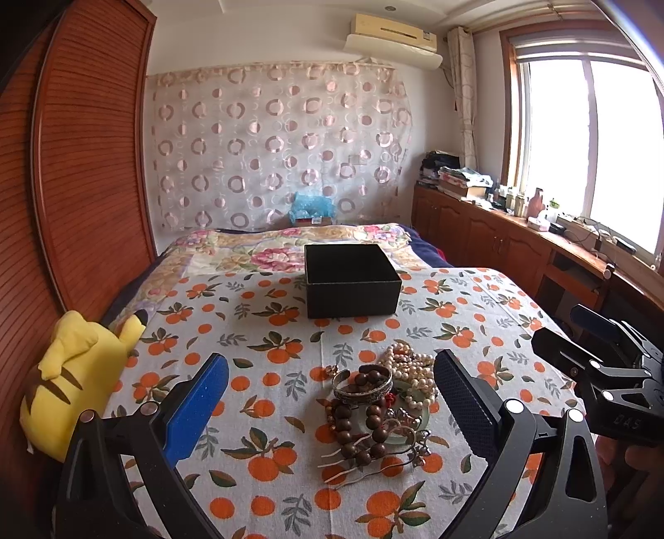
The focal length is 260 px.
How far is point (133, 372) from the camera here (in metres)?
0.232

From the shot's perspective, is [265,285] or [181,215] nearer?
[265,285]

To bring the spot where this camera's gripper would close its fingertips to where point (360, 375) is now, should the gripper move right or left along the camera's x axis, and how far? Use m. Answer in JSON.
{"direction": "right", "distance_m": 0.030}

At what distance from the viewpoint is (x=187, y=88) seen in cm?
137.7

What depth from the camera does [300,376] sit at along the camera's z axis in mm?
263

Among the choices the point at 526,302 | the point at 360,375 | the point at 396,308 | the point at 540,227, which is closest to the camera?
the point at 360,375

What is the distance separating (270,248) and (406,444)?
124.7 cm

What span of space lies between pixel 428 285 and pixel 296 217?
5.774ft

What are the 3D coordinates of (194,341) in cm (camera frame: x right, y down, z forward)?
(-17.9, 7.8, 29.4)

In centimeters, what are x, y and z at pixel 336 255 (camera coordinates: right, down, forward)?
(0.8, -4.6, 43.6)

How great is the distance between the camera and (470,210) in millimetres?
1569

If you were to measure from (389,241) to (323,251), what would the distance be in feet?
3.593

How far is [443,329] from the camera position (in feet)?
1.100

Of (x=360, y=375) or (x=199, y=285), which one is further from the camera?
(x=199, y=285)

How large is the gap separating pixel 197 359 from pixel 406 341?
26.4cm

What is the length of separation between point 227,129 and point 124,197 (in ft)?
3.940

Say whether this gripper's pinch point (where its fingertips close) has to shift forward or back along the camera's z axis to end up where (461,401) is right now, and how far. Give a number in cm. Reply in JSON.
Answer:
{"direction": "back", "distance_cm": 5.1}

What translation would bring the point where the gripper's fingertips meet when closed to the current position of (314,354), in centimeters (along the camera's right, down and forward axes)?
(-2.0, 5.0, 16.2)

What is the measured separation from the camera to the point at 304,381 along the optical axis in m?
0.258

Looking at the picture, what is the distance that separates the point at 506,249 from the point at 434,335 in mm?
1365

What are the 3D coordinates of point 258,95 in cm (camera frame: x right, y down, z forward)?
(-58.8, -149.2, 158.2)

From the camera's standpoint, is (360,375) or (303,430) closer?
(303,430)

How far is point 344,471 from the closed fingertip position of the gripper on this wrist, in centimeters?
13.1

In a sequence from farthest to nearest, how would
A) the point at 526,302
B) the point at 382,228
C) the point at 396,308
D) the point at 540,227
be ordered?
the point at 382,228, the point at 540,227, the point at 526,302, the point at 396,308

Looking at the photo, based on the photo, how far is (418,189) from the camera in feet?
7.145

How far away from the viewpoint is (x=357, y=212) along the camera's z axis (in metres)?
2.228

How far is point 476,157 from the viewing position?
70.97 inches
